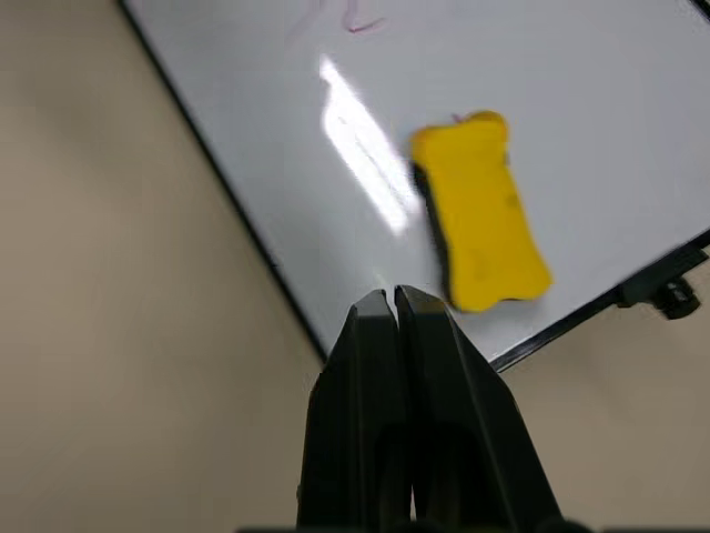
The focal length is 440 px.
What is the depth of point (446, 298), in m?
0.164
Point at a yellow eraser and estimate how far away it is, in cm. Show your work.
Location: (494, 263)
Opposite edges: (452, 126), (503, 298)
Size in pixels = sqrt((503 - 452)^2 + (298 - 126)^2) = 179 px
Physical size ≈ 6.6 cm
Distance = focal length * physical size / size in pixels = 440 * 6.6 / 179 = 16.2 cm
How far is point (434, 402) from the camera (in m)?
0.062
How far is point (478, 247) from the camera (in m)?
0.156
